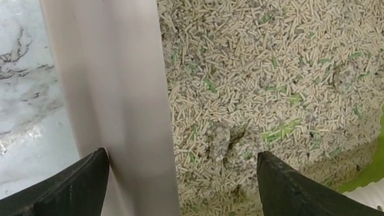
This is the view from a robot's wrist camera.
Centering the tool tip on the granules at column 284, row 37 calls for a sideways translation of 7.5 centimetres right.
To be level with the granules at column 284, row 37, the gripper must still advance 12.5 centimetres.
